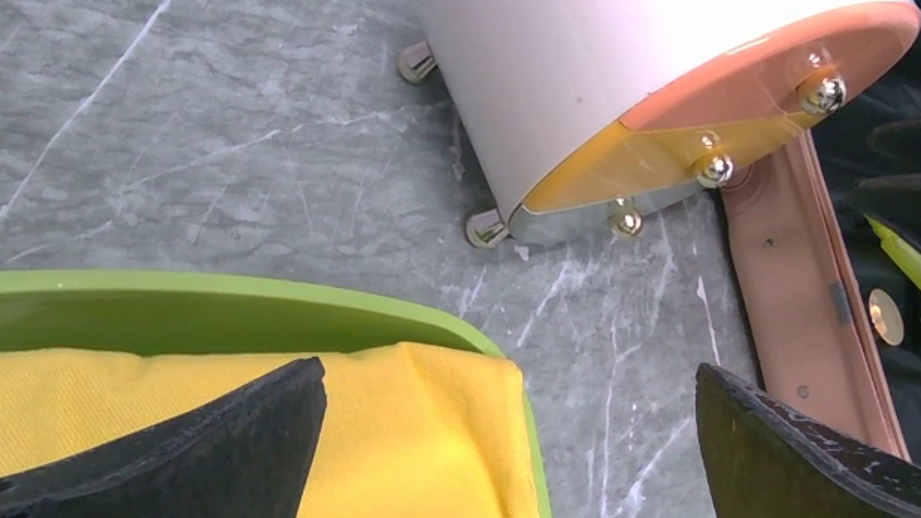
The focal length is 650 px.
1. The green tray at 127,311, left of the hand or right of it?
left
2. Estimate depth: the green tray at 127,311. Use centimeters. Just the number.
24.4
